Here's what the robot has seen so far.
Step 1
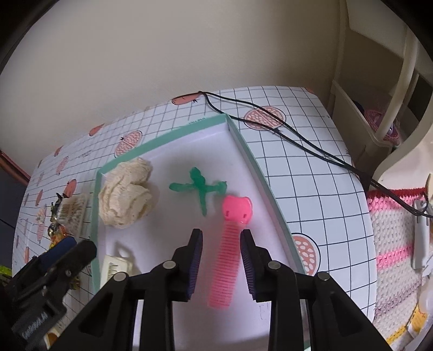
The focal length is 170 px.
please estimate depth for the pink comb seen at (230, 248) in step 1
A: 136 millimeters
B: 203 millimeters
A
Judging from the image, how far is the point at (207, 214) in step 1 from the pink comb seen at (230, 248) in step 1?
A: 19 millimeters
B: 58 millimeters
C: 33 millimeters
B
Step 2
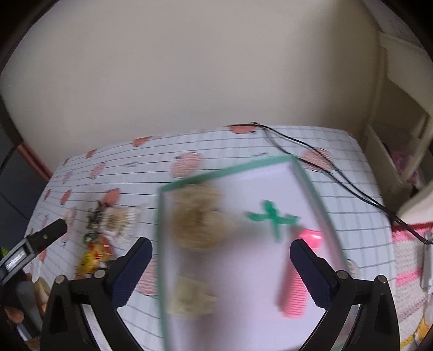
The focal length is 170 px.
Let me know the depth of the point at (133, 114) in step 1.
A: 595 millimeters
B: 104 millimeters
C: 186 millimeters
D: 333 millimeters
D
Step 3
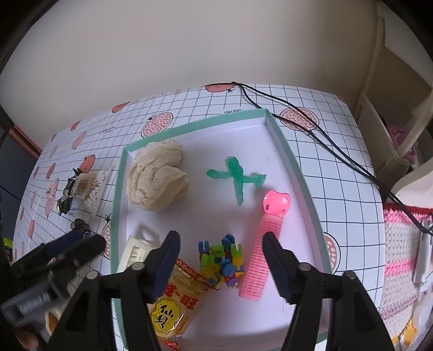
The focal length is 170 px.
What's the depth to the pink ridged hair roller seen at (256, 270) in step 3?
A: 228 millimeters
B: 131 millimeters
B
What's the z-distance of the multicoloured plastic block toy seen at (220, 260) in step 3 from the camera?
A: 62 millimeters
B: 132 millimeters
B
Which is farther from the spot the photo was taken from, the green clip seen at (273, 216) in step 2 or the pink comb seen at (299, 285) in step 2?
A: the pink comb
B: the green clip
B
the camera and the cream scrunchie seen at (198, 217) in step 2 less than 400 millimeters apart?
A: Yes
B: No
A
